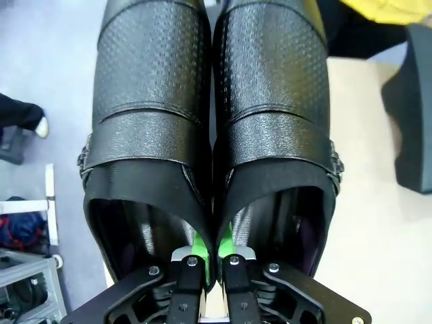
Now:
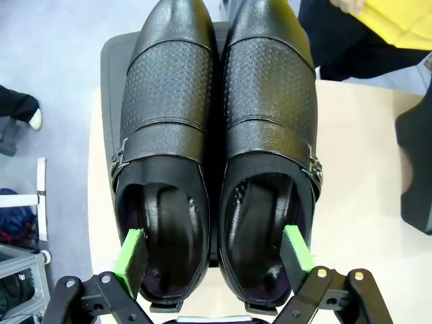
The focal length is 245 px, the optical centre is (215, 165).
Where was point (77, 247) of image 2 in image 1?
[88, 249]
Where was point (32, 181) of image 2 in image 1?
[41, 187]
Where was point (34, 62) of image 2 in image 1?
[36, 72]
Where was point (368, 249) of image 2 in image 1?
[366, 214]
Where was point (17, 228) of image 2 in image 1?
[28, 234]
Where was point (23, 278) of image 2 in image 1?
[35, 283]
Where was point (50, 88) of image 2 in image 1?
[54, 96]
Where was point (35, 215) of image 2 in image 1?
[45, 221]
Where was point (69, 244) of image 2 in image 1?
[81, 246]
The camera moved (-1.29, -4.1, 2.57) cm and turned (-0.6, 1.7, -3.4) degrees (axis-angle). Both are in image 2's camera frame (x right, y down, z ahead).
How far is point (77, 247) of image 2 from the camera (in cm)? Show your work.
Same point in image 1: (88, 249)
Lens distortion: too large to triangulate
Depth ≈ 126.6 cm
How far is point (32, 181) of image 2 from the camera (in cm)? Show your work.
Same point in image 1: (41, 187)
Lens distortion: too large to triangulate
Depth ≈ 131.4 cm
